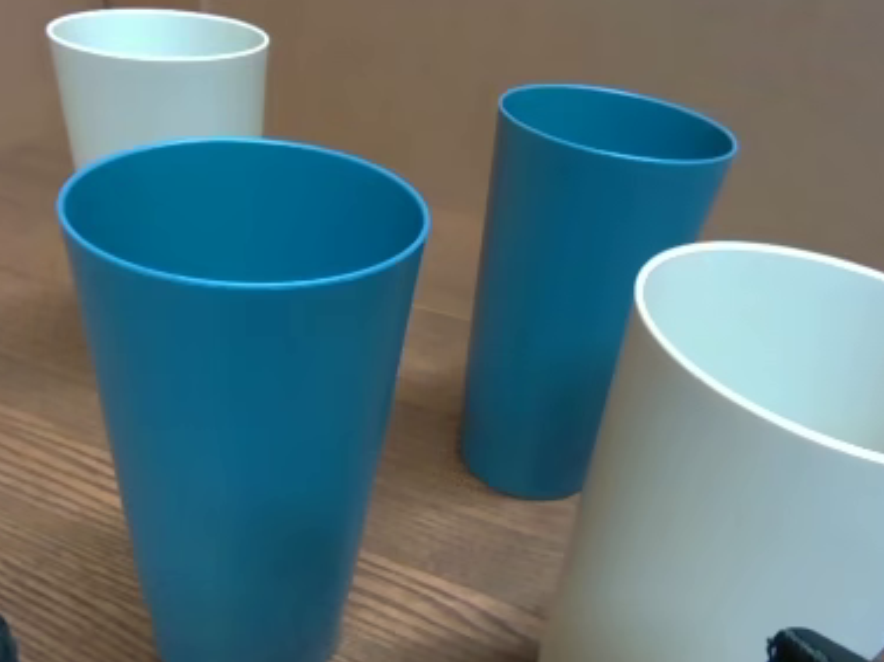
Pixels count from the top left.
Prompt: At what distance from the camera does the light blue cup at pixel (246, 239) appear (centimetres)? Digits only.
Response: 23.6

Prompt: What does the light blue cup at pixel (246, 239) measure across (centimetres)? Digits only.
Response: 7.4

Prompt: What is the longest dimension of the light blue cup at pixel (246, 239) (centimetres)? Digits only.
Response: 16.4

